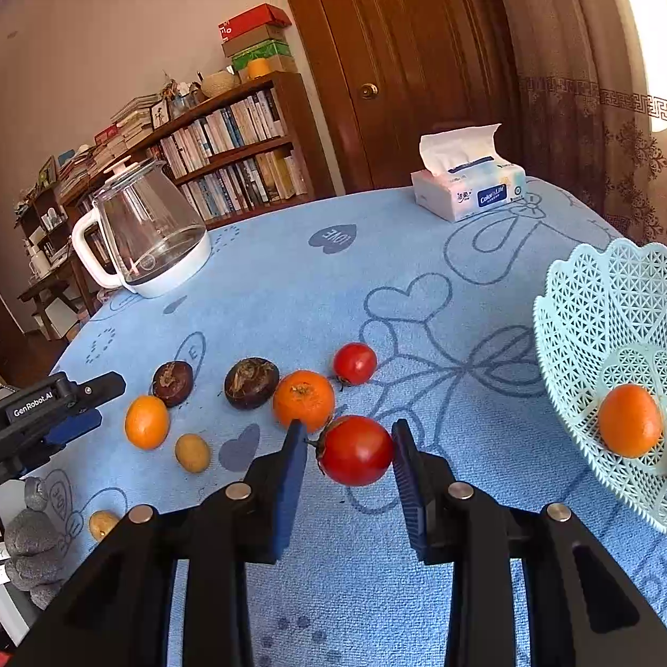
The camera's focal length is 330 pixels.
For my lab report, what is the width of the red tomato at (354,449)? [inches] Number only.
1.0
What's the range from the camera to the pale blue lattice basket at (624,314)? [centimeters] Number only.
18.0
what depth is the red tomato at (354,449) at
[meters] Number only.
0.108
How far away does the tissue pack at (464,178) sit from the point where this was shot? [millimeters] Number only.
327
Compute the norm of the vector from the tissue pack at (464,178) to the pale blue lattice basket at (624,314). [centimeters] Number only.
23.6
